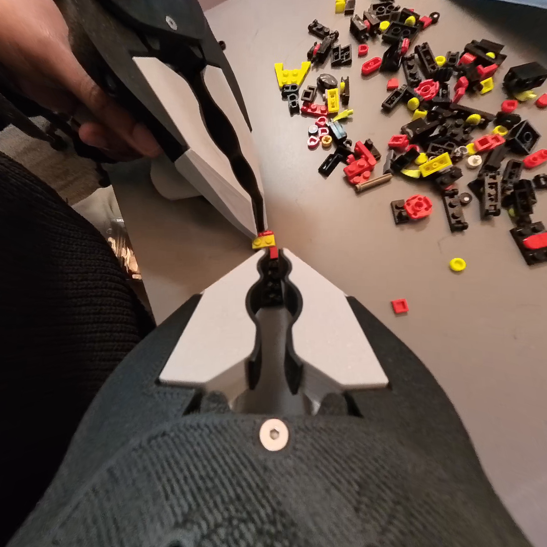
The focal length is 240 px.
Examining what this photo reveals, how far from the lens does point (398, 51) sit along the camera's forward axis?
0.567ft

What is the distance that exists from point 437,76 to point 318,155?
0.101 m

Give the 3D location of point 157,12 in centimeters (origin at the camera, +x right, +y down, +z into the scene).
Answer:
(-5.5, -12.4, 11.2)

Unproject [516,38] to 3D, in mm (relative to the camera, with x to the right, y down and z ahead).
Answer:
(182, -176, 174)

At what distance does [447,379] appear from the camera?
0.137 meters

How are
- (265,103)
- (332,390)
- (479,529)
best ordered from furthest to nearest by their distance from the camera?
(265,103) → (332,390) → (479,529)

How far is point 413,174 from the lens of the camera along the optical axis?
0.161 m

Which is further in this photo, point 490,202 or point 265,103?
point 265,103

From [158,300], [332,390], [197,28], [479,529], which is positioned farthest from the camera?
[158,300]

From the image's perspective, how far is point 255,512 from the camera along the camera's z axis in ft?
0.133

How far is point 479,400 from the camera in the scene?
132 mm

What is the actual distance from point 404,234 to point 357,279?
45mm

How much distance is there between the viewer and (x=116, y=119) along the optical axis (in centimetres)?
12.9

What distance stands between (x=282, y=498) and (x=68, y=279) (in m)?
0.191

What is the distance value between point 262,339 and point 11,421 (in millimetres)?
131

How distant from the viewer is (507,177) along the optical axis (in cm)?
14.9

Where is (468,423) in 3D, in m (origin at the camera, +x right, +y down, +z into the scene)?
(0.108, 0.083, 0.131)

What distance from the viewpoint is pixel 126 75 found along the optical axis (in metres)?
0.098

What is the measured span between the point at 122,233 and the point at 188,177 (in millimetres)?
167

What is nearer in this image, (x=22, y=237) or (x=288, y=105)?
(x=22, y=237)

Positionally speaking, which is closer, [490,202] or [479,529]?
[479,529]

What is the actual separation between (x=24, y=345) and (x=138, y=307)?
0.069 meters

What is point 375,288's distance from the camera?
0.507ft
